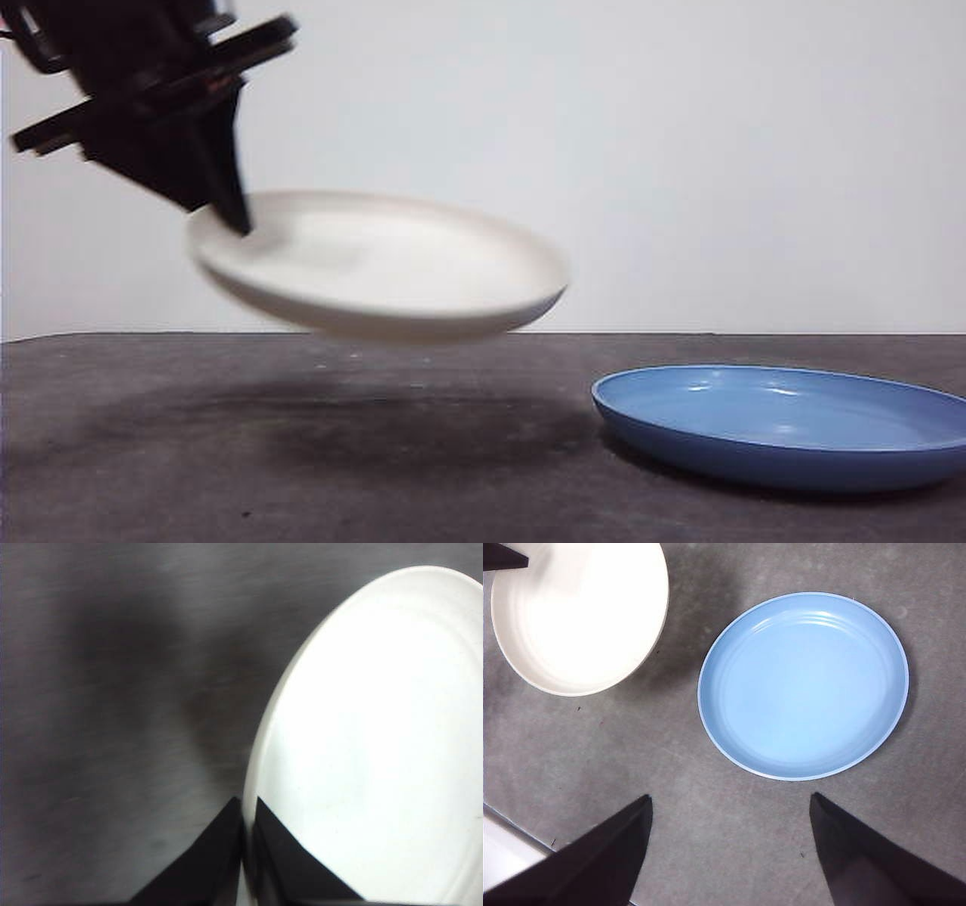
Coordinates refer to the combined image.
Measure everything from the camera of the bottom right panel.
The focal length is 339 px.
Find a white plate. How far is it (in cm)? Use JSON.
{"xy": [577, 615], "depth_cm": 36.5}
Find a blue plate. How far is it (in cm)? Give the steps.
Pixel: (804, 688)
Edges: (697, 686), (908, 686)
Apparent size = 908 - 697 = 211 px
Physical size: about 20.1 cm
Depth = focal length * physical size / apparent size = 339 * 20.1 / 211 = 32.3 cm
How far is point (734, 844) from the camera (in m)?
0.318
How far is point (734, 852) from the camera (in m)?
0.316
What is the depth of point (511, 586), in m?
0.359
